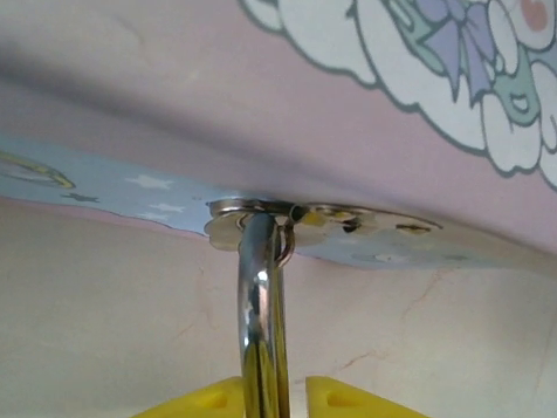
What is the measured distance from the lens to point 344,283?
148 millimetres

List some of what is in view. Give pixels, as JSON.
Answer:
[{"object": "padlock", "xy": [265, 335]}]

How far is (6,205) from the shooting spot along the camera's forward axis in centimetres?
9.0

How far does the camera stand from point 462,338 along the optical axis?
191 millimetres

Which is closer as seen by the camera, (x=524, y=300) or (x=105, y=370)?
(x=105, y=370)

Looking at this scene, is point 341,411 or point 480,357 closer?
point 341,411

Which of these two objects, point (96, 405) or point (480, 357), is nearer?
point (96, 405)

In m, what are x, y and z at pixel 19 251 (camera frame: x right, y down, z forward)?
(-0.052, 0.008, 0.090)

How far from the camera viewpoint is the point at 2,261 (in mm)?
88

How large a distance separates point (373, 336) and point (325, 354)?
2.3 cm

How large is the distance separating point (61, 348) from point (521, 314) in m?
0.213

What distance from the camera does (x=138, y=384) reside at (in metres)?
0.103

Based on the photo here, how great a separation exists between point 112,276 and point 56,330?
1.6cm

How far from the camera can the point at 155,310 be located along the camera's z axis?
0.351 ft

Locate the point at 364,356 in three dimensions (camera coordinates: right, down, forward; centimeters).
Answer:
(2.9, 4.9, 15.1)

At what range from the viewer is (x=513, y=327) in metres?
0.219

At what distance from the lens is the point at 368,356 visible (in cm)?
15.3

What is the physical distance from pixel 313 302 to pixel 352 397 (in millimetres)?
60
